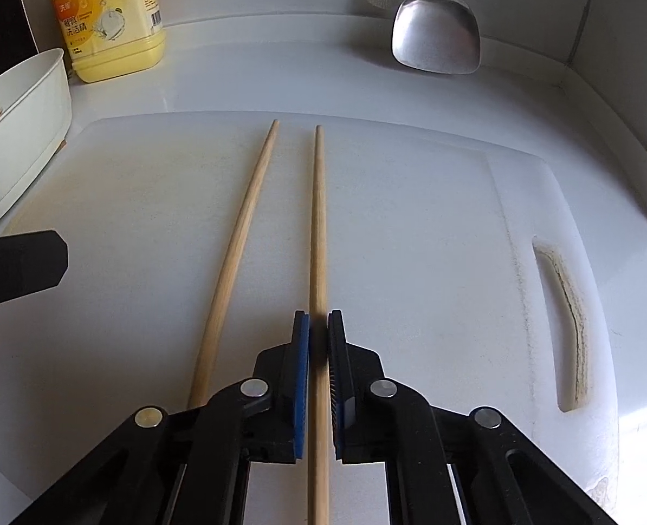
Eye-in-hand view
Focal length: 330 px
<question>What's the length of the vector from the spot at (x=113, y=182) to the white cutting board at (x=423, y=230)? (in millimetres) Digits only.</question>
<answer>193</answer>
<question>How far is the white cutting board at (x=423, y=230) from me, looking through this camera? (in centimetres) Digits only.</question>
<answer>16.3</answer>
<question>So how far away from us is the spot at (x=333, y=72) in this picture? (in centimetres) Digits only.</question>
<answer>29.0</answer>
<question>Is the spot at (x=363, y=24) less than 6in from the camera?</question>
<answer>No</answer>
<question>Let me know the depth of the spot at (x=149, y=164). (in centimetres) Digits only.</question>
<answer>19.1</answer>
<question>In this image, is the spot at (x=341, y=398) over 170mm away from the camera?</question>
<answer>No</answer>
